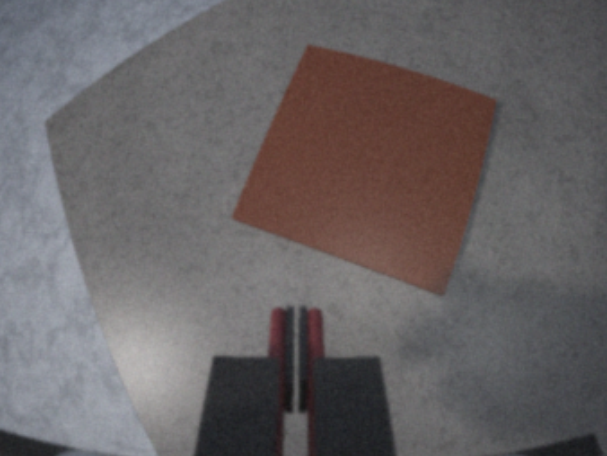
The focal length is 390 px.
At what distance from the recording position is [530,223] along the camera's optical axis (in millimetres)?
170

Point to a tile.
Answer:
[370,166]

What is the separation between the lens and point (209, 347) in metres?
0.180

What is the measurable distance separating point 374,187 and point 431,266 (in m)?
0.045

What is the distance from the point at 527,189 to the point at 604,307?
0.075 metres

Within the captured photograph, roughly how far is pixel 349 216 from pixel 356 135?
1.61 inches

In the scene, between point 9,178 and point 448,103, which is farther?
point 9,178

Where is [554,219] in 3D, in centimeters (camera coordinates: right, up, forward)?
(12.7, 0.6, 16.9)

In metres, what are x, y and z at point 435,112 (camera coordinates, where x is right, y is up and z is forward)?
(0.066, 0.059, 0.182)

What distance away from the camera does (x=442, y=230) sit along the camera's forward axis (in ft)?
0.557

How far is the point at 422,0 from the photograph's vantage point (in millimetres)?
205

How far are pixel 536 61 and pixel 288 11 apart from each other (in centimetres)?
15.2

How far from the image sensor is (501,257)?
0.555 ft

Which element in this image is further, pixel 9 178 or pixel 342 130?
pixel 9 178

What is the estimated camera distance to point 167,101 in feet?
0.701

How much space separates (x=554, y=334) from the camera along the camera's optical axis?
157 millimetres

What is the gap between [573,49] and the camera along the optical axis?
186mm
